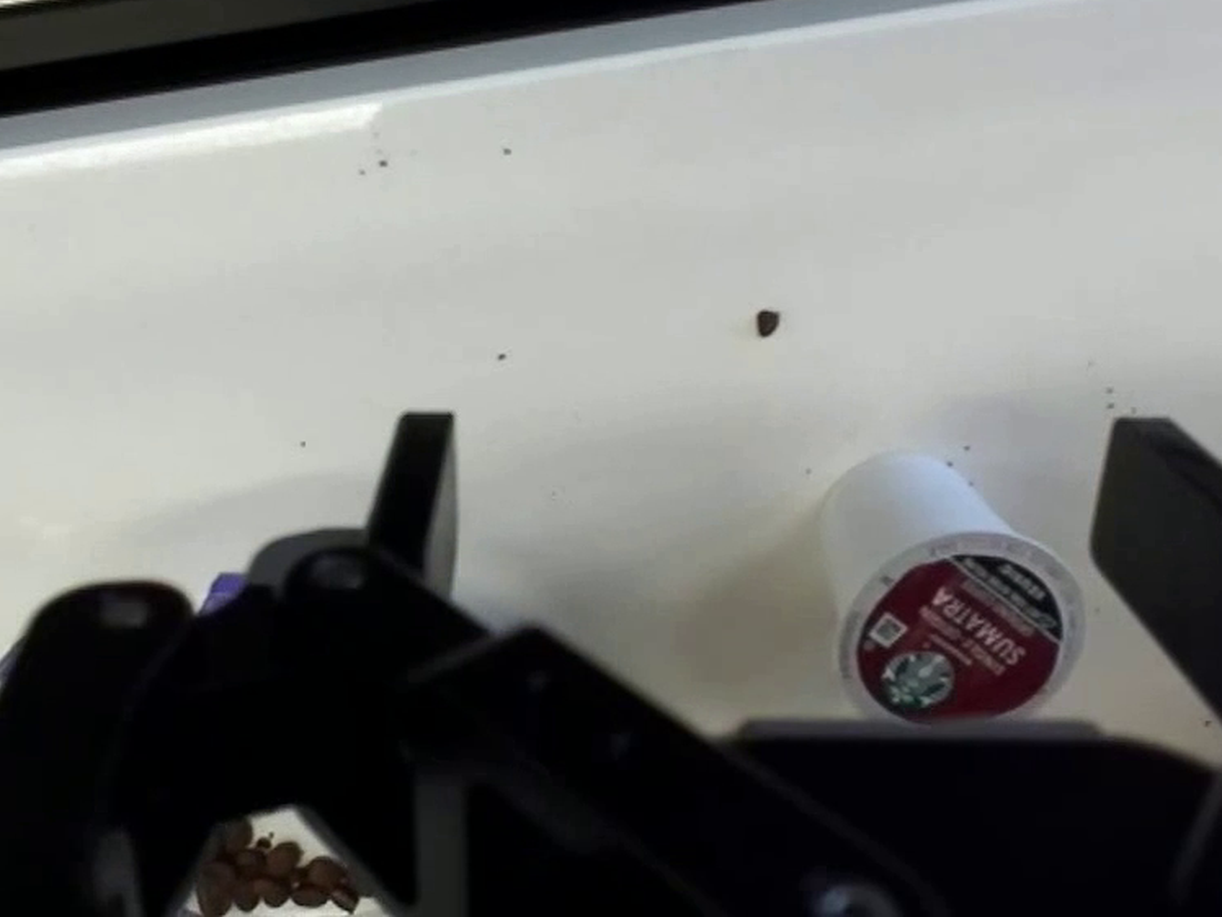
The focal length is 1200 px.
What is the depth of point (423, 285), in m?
0.253
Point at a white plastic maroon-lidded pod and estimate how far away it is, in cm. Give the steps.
Pixel: (956, 592)
Endpoints: (836, 598), (1068, 570)
Size in pixels = √((1068 − 836)² + (598 − 570)²) = 234 px
Actual size ≈ 4.4 cm
Distance from the camera = focal length × actual size ÷ size in pixels = 1200 × 4.4 ÷ 234 = 22.6 cm
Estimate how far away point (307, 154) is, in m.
0.242
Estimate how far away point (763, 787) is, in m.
0.078
